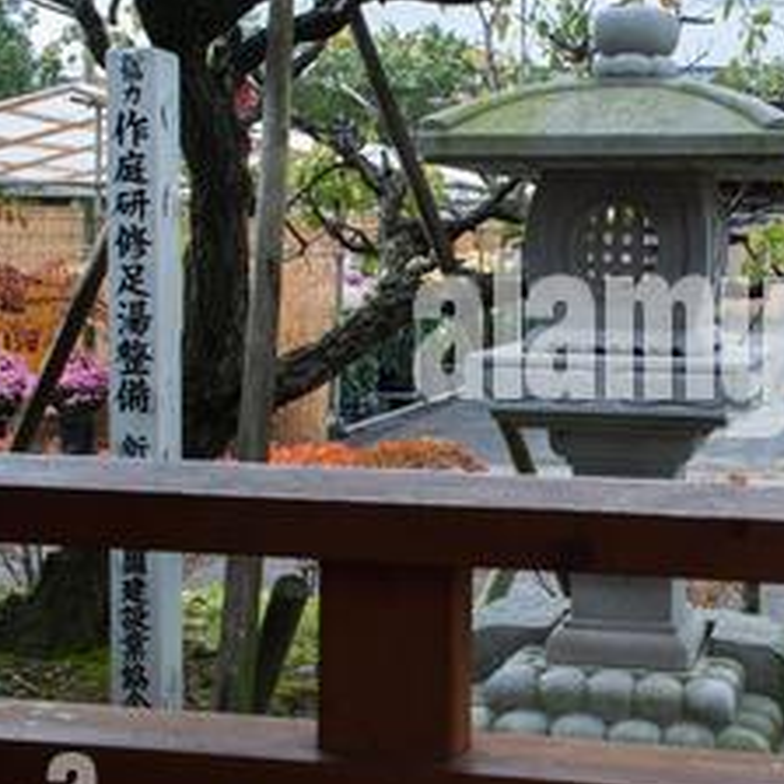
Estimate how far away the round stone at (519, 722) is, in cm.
426.2
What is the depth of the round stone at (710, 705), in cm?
418.4
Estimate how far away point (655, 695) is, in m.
4.223
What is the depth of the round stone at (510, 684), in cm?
431.6
